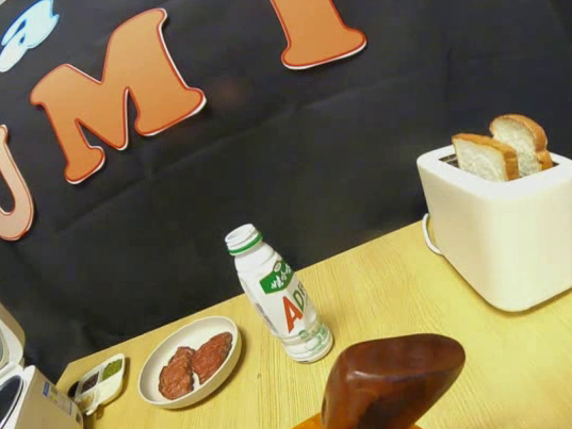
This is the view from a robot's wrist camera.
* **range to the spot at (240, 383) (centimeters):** 40.1
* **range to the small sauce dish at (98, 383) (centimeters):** 54.4
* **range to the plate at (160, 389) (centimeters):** 44.1
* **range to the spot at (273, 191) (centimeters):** 66.0
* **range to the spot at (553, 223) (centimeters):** 23.9
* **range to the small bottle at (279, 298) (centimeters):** 35.5
